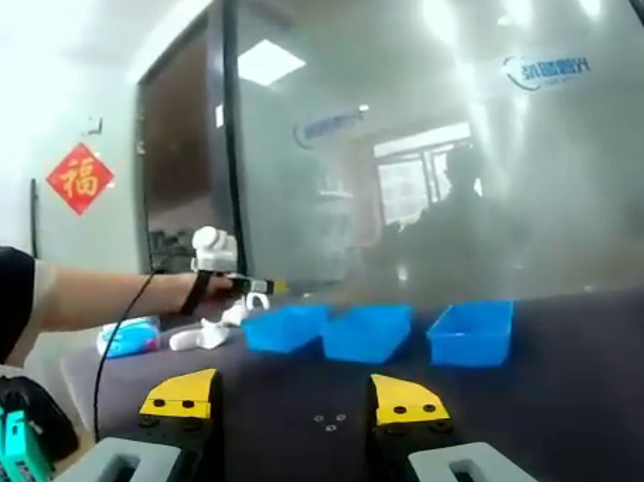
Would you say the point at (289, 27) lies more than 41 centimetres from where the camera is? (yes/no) yes
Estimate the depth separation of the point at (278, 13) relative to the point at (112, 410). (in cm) roughly 59.9 centimetres
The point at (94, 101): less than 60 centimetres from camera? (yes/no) no
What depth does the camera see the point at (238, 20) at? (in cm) roughly 101.3 centimetres
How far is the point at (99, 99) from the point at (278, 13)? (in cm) roughly 138.8 centimetres
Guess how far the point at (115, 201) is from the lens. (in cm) roughly 150.0 centimetres
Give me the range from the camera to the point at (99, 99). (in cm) roughly 139.7 centimetres
